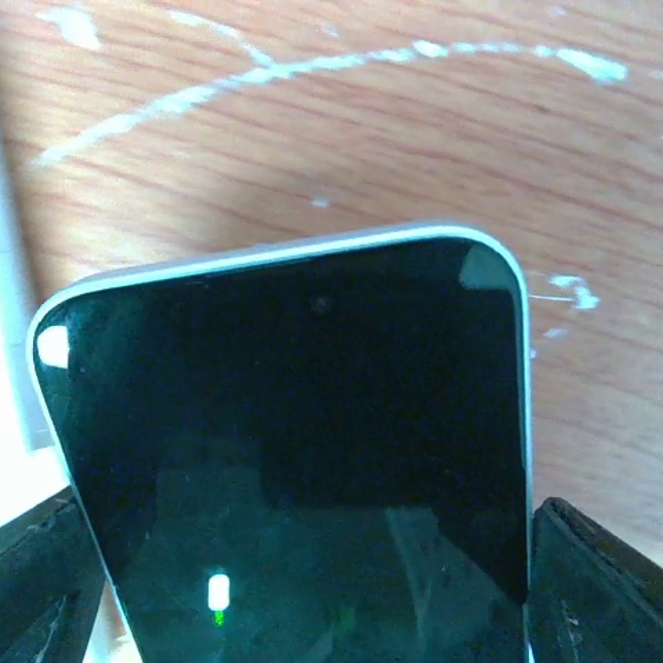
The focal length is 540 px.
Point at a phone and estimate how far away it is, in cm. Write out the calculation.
Position in the image: (296, 456)
Edge pixels: (63, 452), (531, 443)
Size in the image = sqrt((531 - 63)^2 + (452 - 443)^2) = 468 px
Physical size ≈ 7.1 cm
Depth = focal length * physical size / size in the image = 540 * 7.1 / 468 = 8.2 cm
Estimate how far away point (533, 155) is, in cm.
9.3
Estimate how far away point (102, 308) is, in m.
0.076
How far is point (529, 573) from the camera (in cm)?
8.8
